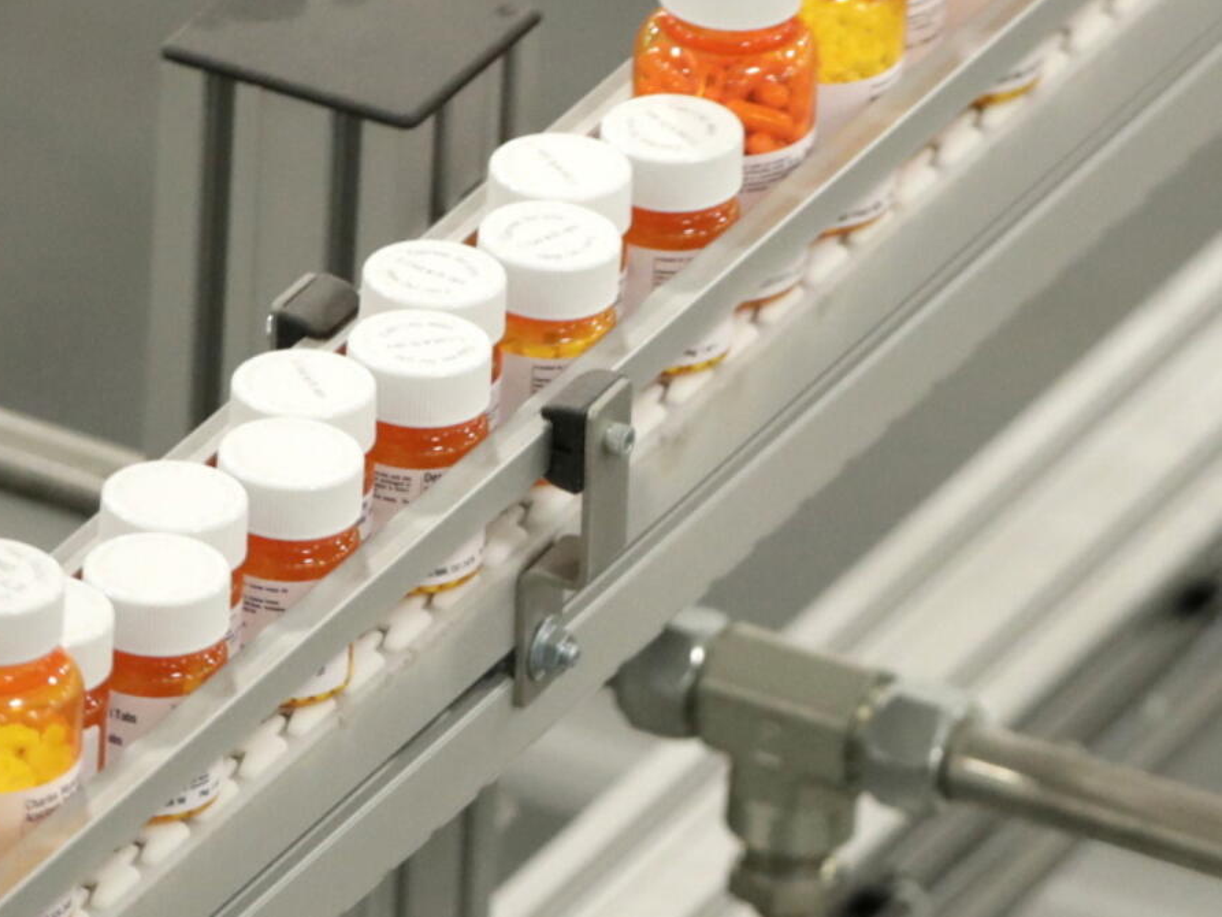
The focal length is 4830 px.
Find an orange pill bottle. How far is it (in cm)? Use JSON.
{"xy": [738, 45], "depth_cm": 130.9}
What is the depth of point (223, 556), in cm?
117.3
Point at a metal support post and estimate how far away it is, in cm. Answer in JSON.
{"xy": [309, 145], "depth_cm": 138.0}
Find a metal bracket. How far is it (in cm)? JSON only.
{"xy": [600, 531], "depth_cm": 123.2}
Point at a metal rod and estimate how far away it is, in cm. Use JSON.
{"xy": [28, 456], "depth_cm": 142.3}
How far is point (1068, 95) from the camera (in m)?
1.405
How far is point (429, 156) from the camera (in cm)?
137.4
